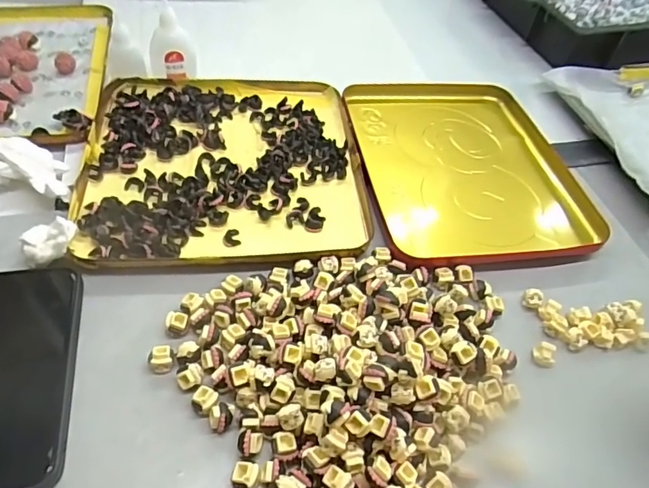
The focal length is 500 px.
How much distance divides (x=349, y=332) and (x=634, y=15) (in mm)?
615

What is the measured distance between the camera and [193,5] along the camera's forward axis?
643 millimetres

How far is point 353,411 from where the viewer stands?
29.0 centimetres

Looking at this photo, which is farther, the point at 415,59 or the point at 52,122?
the point at 415,59

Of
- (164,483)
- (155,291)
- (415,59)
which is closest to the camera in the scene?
(164,483)

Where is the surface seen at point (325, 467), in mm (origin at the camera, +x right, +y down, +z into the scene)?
(1, 128, 286)

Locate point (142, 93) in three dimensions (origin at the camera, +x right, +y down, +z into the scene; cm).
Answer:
(-18.7, -15.4, 51.0)

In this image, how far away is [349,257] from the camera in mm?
398

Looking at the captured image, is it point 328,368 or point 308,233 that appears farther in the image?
point 308,233

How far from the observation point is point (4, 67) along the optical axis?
0.51 m

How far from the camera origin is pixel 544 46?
65.3 centimetres

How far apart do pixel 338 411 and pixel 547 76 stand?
0.51 m

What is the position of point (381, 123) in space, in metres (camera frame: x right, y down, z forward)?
(0.061, -0.129, 0.531)

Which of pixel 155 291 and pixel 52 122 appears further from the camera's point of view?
pixel 52 122

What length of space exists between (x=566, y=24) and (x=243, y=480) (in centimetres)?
62.8

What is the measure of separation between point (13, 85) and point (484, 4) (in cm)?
64.2

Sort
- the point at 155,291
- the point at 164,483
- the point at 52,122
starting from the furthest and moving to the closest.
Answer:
the point at 52,122, the point at 155,291, the point at 164,483

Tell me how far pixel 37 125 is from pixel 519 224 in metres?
0.45

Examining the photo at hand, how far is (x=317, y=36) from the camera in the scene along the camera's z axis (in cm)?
64.8

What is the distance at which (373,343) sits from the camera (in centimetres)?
33.2

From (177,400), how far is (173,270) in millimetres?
102

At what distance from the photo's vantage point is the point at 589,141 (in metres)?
0.55

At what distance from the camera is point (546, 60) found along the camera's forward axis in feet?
2.14
